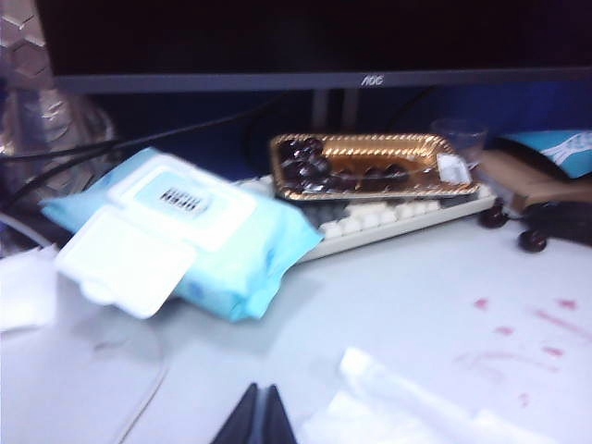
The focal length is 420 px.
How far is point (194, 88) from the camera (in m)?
0.408
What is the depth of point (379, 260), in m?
0.462
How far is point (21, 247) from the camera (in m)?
0.459
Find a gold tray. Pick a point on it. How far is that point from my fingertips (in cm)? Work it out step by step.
Where the fingertips would meet: pixel (262, 391), depth ≈ 9.5 cm
Gold tray: pixel (354, 152), depth ≈ 54.9 cm
Forward = object depth - fingertip depth = 54.9 - 9.5 = 45.4 cm
Right of the fingertips ≈ 7.6 cm
Down from the fingertips ≈ -13.1 cm
Distance = √(forward² + right² + down²) = √(45.4² + 7.6² + (-13.1)²) = 47.9 cm
